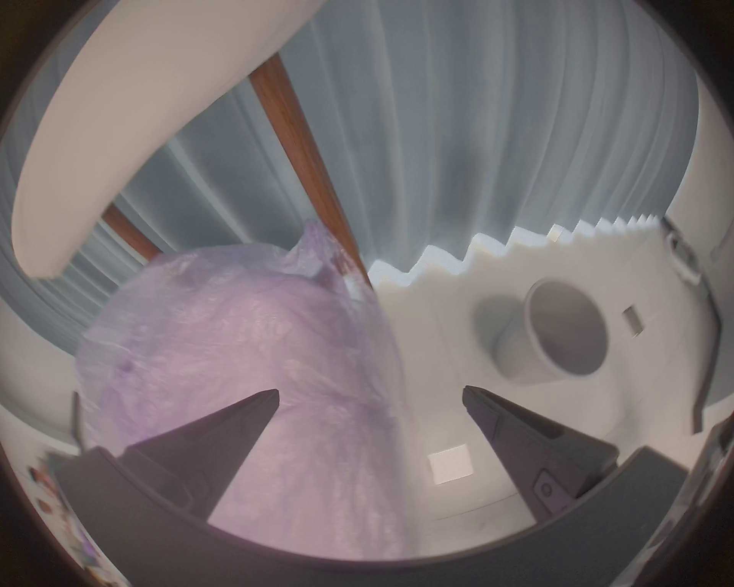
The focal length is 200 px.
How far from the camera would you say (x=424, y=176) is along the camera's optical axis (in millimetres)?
424

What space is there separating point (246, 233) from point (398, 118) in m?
0.401

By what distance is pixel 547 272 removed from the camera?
0.610m

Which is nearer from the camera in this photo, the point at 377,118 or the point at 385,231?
the point at 377,118

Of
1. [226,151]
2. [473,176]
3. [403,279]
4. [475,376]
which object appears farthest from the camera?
[403,279]

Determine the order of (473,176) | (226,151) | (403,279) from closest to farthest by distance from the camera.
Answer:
(226,151), (473,176), (403,279)

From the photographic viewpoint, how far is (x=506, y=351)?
413 mm

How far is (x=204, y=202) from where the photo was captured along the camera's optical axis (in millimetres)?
316

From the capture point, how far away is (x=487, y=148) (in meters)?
0.310

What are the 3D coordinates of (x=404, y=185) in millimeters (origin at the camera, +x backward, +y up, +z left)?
(-371, 224, -77)

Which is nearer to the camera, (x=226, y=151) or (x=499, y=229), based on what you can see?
(x=226, y=151)

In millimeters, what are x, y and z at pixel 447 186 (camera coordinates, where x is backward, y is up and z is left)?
(-445, 275, -204)

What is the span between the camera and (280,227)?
0.450 meters

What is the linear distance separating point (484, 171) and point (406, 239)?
9.93 inches

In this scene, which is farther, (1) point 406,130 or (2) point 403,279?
(2) point 403,279

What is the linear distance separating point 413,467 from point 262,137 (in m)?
0.785

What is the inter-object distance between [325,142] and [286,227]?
224mm

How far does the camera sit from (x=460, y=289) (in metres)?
0.648

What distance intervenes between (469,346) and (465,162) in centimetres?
48.8

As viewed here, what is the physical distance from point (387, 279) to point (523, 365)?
493 millimetres

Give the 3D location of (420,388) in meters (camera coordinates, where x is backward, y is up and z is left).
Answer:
(-0.500, -0.257, -0.147)

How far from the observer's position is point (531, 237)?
0.635m

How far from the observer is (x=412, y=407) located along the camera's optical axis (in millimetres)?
475
